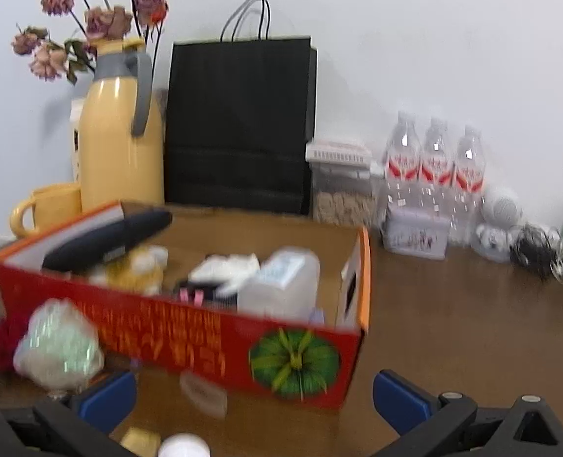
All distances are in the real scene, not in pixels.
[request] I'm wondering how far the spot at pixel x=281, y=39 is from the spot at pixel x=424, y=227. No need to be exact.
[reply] about 37 centimetres
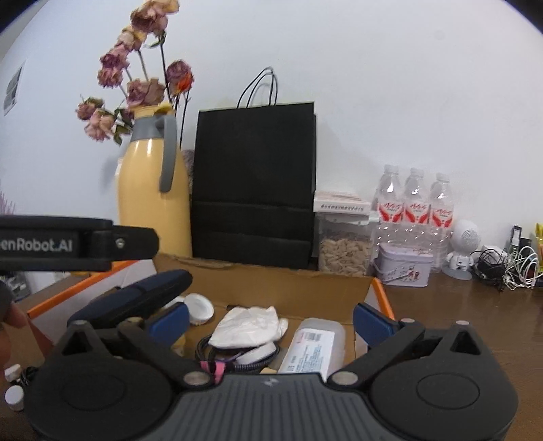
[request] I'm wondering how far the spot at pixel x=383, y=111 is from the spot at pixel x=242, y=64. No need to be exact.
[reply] about 36 centimetres
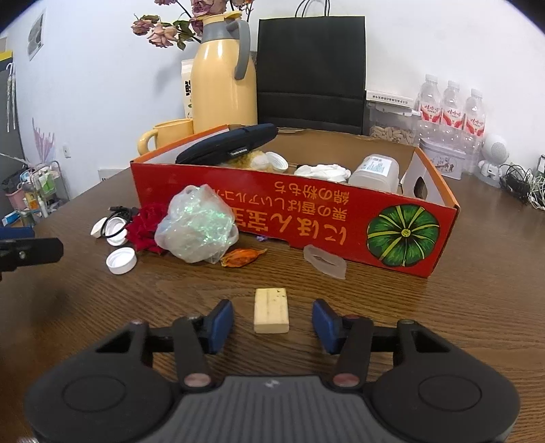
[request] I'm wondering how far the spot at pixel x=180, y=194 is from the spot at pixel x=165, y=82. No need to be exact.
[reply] about 78 centimetres
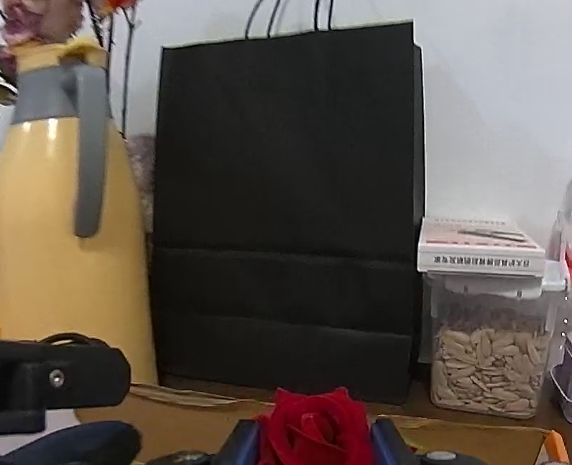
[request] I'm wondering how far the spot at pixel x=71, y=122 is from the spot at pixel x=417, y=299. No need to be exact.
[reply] about 32 centimetres
